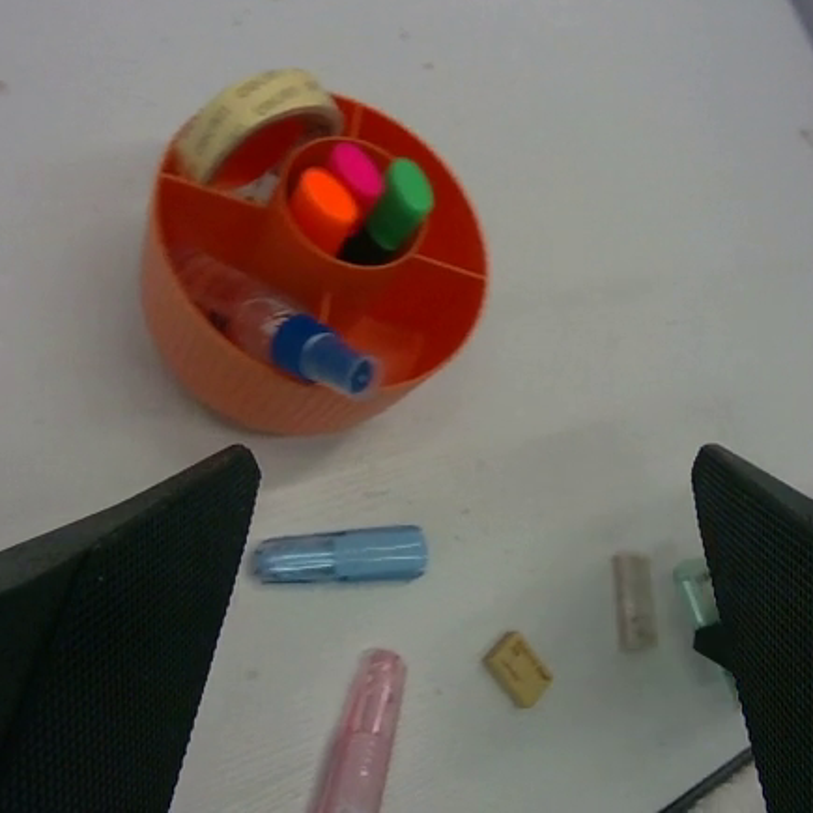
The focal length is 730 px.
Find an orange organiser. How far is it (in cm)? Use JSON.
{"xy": [408, 309], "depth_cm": 36.7}
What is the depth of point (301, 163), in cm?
29.3
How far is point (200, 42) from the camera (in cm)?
42.6
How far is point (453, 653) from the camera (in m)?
0.372
